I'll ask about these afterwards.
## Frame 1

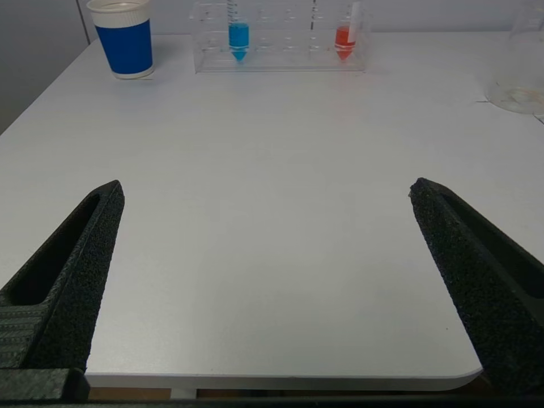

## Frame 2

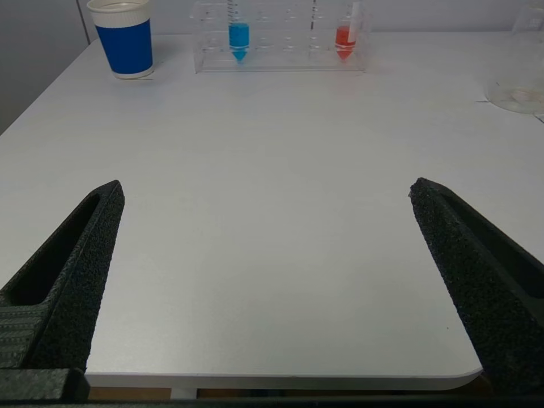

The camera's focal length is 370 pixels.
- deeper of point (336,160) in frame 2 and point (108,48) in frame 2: Point (108,48) in frame 2.
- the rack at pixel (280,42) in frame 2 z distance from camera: 0.554 m.
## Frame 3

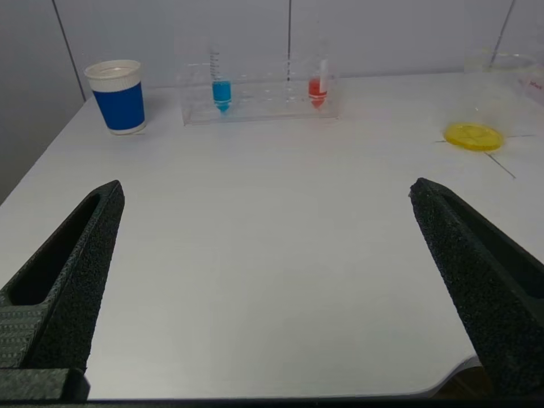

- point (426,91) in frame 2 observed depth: 0.472 m.
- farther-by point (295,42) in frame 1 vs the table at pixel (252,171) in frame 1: 0.208 m.
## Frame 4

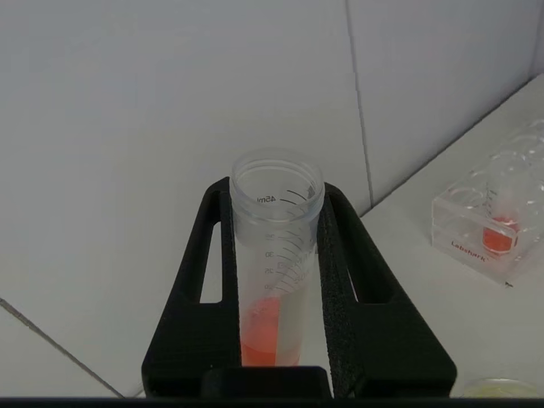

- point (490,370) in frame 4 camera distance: 0.341 m.
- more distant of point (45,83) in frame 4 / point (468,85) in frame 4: Point (468,85) in frame 4.
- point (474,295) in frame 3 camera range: 0.092 m.
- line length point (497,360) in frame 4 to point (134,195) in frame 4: 0.356 m.
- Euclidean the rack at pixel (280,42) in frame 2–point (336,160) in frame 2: 0.286 m.
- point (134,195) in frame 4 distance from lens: 0.305 m.
